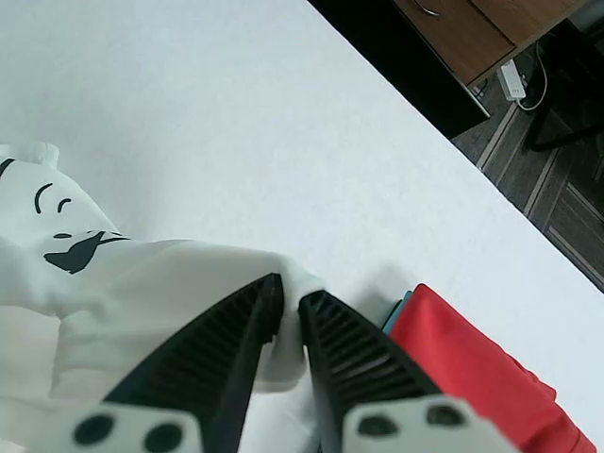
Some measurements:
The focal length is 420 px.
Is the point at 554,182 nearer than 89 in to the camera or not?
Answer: yes
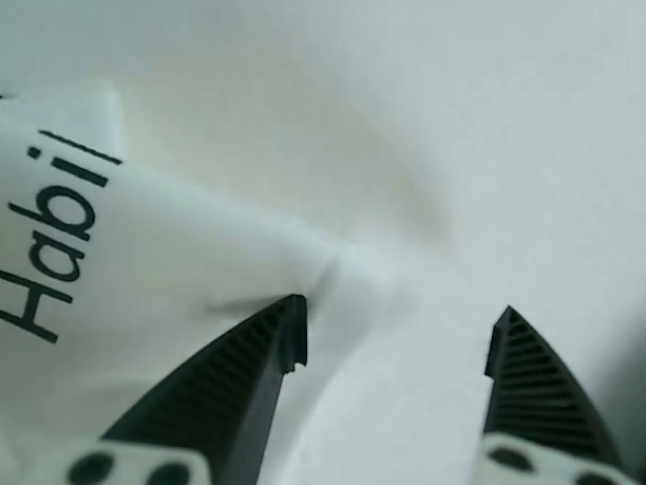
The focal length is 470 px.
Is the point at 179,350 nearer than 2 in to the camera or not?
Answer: no
